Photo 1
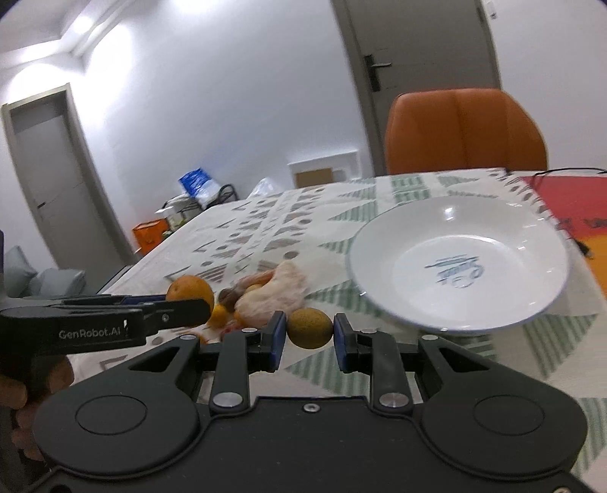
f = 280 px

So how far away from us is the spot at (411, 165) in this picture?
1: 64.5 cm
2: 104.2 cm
1
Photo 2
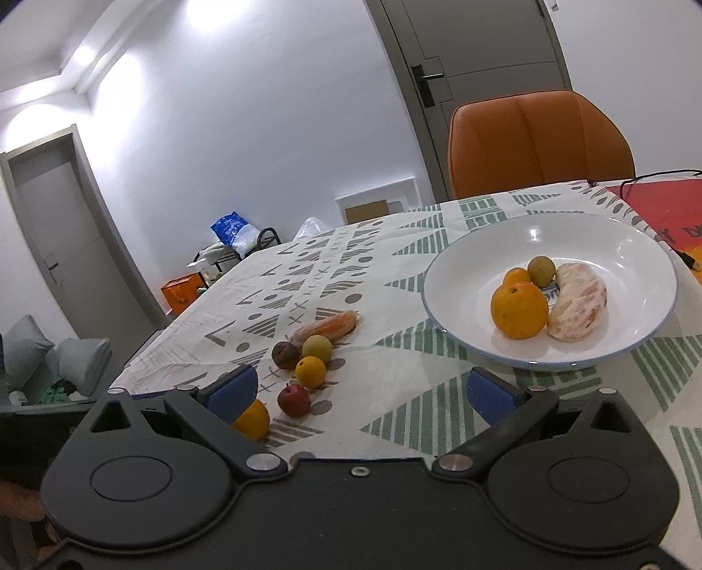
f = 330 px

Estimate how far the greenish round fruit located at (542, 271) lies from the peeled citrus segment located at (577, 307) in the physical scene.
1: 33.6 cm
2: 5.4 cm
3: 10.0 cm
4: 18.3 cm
2
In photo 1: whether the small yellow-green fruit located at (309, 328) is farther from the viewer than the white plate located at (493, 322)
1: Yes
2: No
2
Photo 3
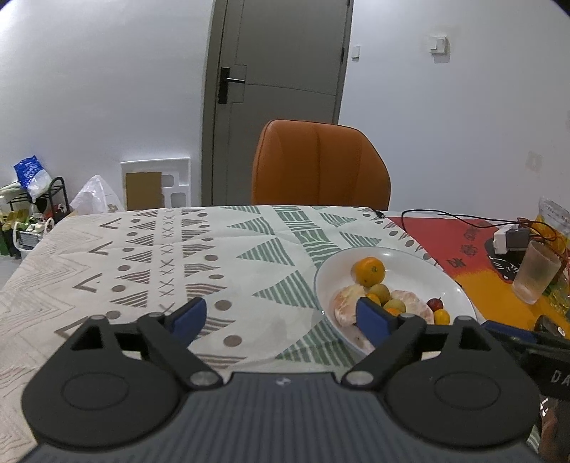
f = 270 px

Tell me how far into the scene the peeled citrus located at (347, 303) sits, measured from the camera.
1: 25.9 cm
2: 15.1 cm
1
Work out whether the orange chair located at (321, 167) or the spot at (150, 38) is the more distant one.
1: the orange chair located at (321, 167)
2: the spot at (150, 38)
2
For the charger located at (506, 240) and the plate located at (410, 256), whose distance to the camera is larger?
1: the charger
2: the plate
1
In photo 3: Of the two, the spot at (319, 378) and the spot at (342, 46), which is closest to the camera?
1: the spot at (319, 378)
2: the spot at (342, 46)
1
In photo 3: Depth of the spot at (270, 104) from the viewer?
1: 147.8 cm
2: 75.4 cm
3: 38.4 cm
1
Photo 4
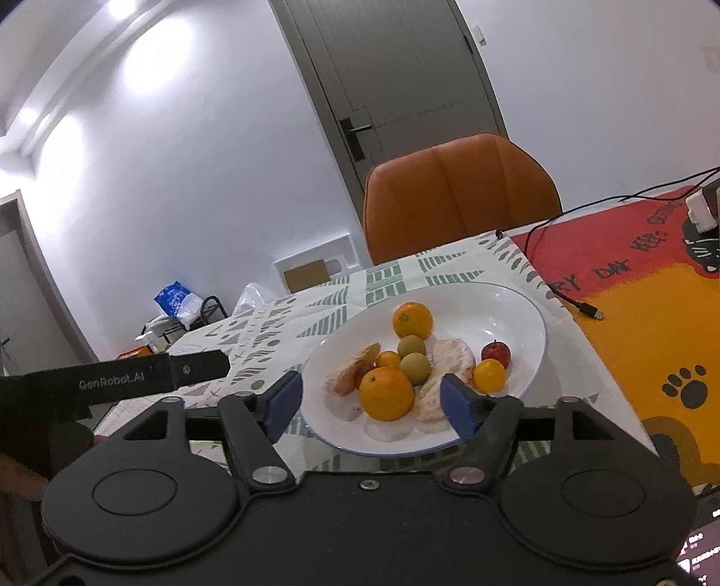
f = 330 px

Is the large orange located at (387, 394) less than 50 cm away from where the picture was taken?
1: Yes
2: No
1
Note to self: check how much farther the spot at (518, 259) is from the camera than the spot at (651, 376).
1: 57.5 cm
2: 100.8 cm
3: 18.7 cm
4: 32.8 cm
3
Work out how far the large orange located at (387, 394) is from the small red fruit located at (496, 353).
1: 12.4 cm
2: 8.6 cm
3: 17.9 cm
2
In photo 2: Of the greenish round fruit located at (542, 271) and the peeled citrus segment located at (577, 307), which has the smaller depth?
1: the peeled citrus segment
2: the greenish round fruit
1
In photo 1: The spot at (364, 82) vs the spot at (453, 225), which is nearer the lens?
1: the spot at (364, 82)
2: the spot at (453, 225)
2
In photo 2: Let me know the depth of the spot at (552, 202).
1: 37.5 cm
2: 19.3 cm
1
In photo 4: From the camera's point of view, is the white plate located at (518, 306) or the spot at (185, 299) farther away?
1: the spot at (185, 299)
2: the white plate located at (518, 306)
1
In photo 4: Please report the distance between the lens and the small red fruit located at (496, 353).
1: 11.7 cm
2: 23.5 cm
2
